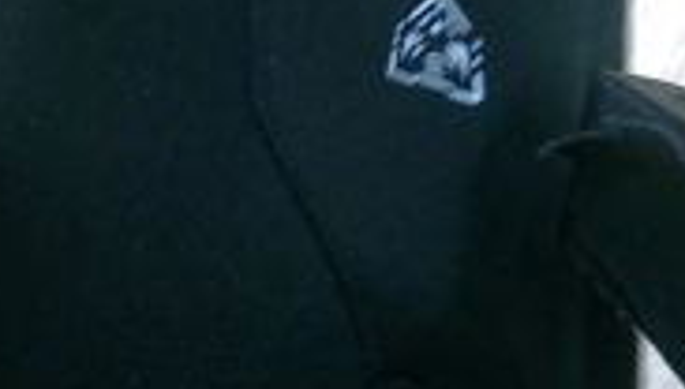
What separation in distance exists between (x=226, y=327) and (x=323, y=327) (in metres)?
0.01

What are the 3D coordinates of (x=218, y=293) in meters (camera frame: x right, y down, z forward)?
(-0.015, 0.012, 0.099)

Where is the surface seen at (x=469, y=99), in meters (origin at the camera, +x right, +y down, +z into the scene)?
(0.016, -0.013, 0.110)

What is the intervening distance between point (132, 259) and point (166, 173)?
0.01 metres

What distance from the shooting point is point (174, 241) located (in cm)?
10.0

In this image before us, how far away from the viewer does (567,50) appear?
11.6 cm

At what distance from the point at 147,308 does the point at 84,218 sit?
0.01 meters

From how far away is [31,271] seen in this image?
0.10 m

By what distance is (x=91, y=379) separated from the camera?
96mm

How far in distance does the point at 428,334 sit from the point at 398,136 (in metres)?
0.03

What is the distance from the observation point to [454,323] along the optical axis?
0.10 m

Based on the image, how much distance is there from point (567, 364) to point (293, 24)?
5.5 cm

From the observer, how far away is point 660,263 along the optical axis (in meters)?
0.09

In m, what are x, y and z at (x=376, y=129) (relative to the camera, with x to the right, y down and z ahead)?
(0.004, -0.008, 0.106)

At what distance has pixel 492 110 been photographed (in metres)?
0.11

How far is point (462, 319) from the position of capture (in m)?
0.10

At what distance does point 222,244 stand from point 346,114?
2.3 centimetres

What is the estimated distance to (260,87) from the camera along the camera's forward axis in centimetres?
10.4
